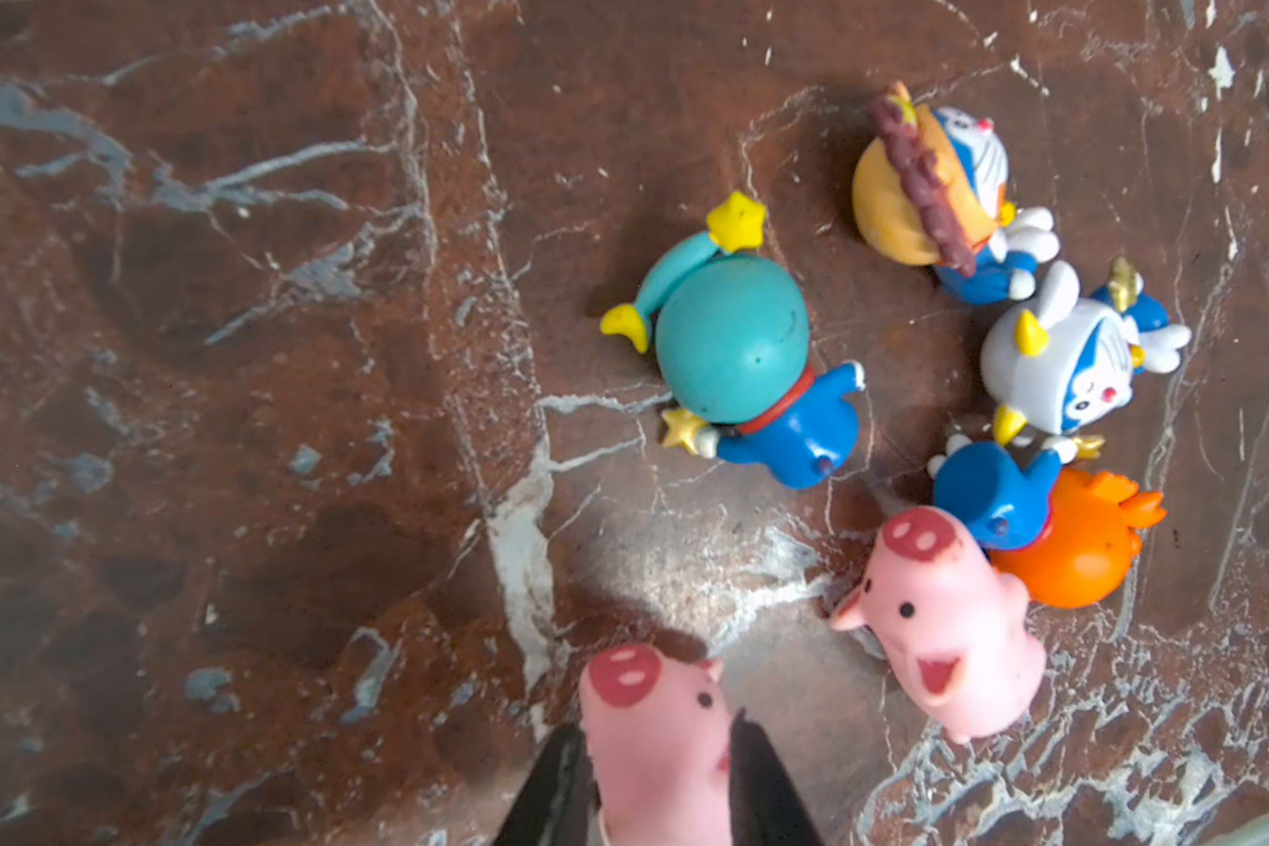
Could you tell me the width of the round pink plastic pig at (933, 600), in cm?
Answer: 2.8 centimetres
Compute the real length of the round pink plastic pig at (933, 600). I need it in cm.
Answer: 4.5 centimetres
Let me know the depth of the round pink plastic pig at (933, 600). I need it in cm.
Answer: 12.3 centimetres
